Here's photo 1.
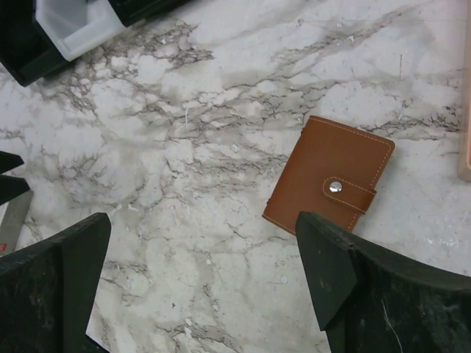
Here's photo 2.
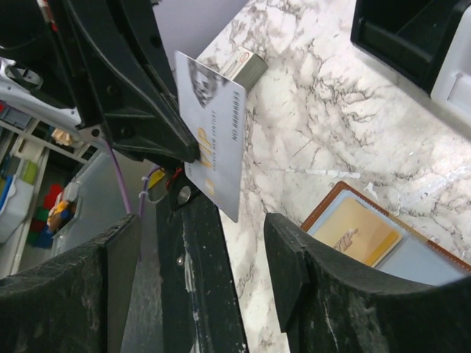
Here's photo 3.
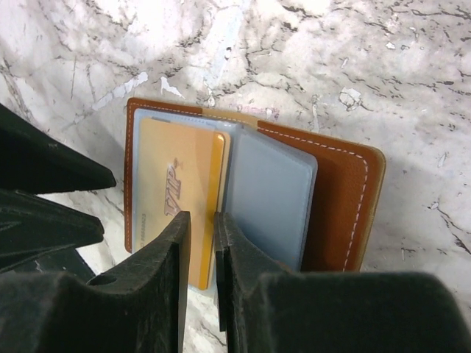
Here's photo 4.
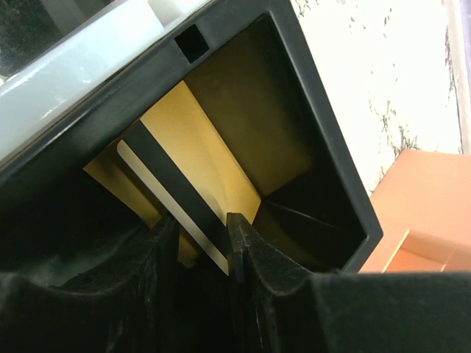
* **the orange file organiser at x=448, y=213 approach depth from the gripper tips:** 1.6 inches
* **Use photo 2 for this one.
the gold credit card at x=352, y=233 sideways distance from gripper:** Right: 4.8 inches
